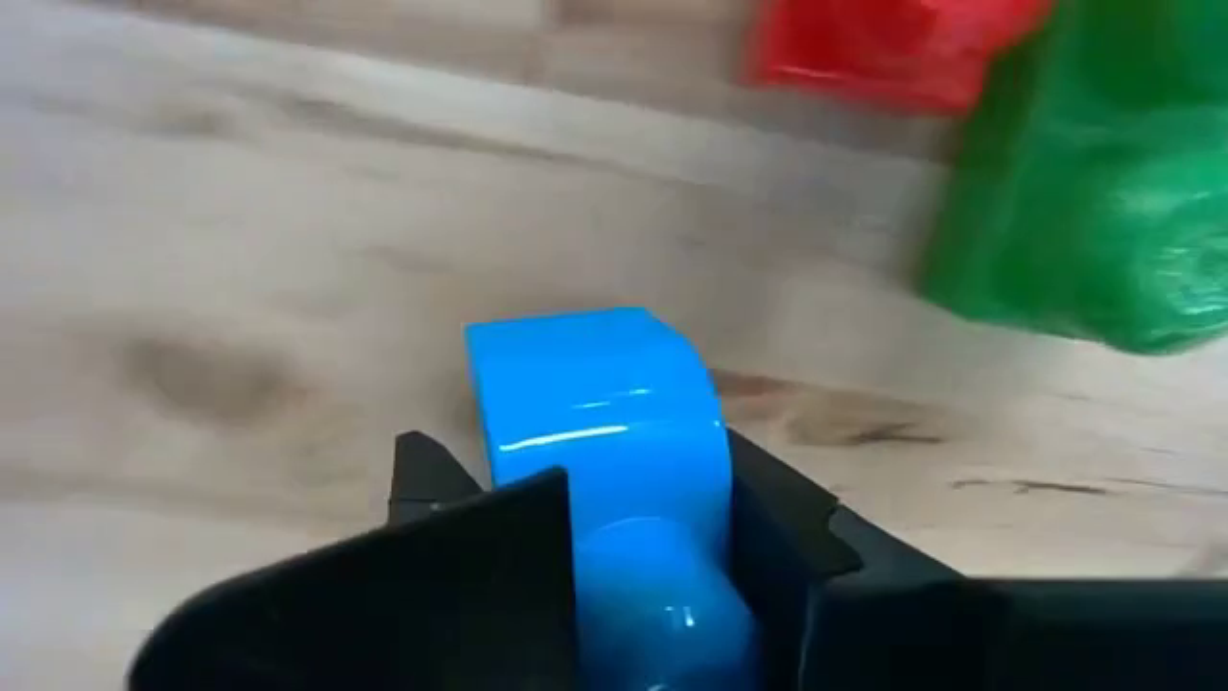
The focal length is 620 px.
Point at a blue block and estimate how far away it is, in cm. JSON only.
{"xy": [605, 452], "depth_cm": 7.9}
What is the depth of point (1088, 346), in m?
0.121
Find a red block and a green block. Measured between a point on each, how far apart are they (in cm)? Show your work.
Red block: pixel (893, 48), depth ≈ 8.1 cm
Green block: pixel (1085, 192), depth ≈ 8.1 cm
Gap in the image plane ≈ 3.2 cm
Depth gap = 8.1 - 8.1 = 0.0 cm
Distance = √(gap in the image plane² + depth gap²) = √(3.2² + 0.0²) = 3.2 cm
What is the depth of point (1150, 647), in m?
0.036
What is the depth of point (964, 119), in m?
0.108
